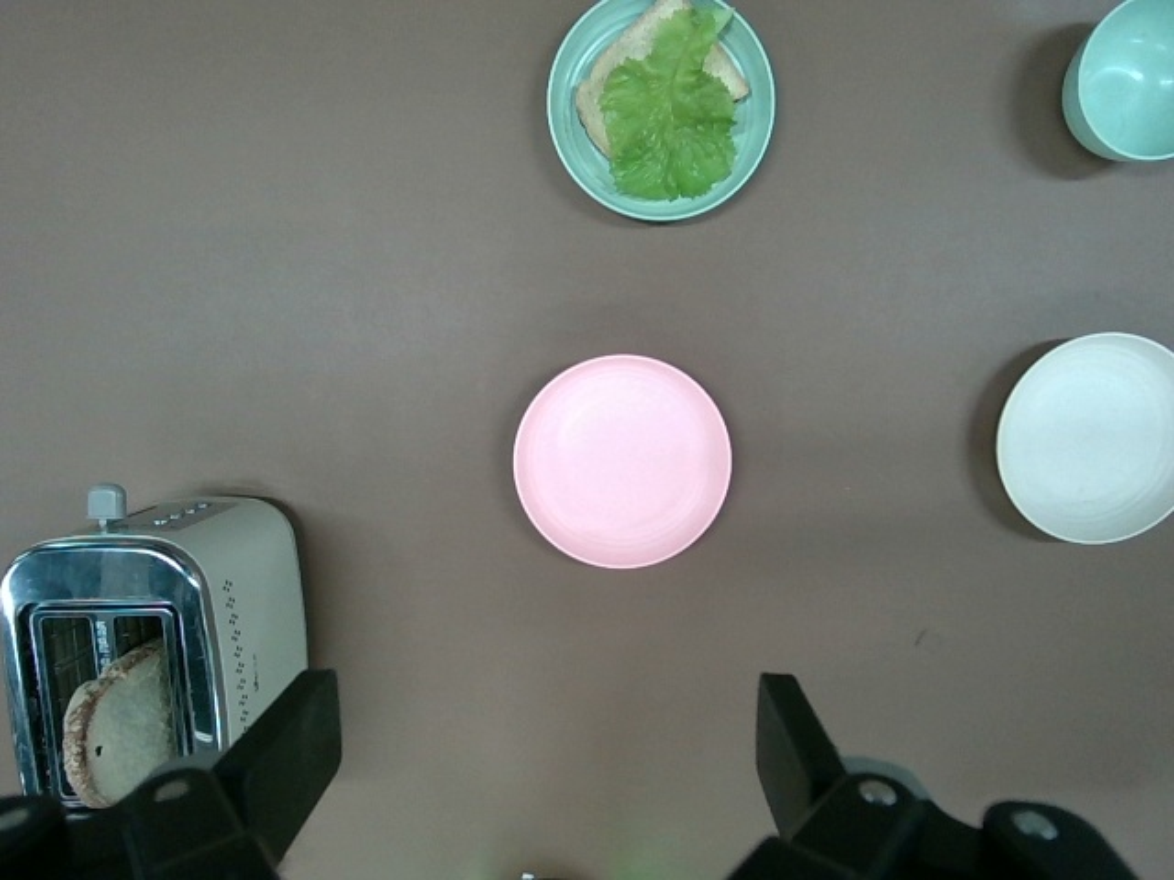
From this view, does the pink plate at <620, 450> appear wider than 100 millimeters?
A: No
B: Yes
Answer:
B: Yes
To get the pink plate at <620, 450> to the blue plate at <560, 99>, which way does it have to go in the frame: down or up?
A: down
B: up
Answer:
B: up
